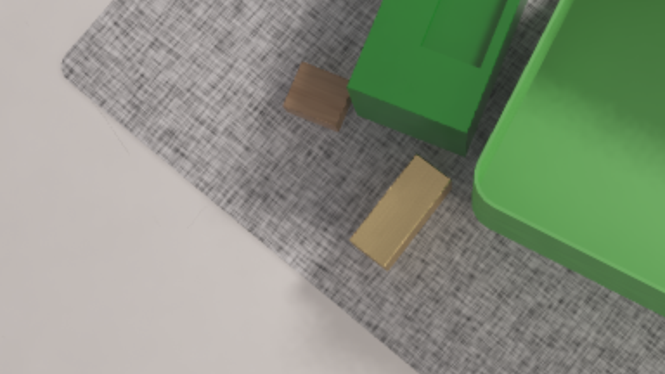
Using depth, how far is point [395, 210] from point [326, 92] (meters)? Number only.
0.094
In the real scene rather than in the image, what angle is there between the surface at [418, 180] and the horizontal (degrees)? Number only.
0
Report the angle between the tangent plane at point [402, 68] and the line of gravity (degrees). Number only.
90
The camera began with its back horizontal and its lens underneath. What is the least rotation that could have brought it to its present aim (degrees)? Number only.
11
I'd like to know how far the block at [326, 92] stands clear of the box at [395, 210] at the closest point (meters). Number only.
0.055
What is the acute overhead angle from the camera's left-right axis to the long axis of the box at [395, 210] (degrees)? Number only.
52
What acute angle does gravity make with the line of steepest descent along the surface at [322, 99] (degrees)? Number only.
90
